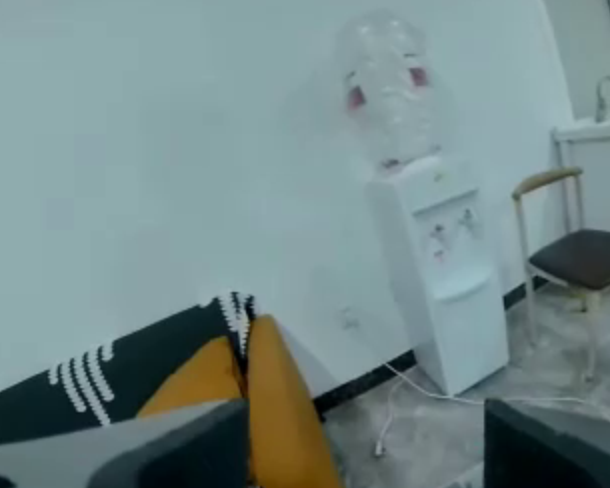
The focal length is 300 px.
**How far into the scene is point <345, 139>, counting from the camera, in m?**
The camera is 1.023 meters from point <345, 139>.

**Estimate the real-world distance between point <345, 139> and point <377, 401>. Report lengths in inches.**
40.7 inches or so.

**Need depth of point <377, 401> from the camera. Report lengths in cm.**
112.6 centimeters, roughly.

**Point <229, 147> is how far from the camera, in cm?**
The camera is 96.6 centimeters from point <229, 147>.

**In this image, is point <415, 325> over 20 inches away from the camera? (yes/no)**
Yes

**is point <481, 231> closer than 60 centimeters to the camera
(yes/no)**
No

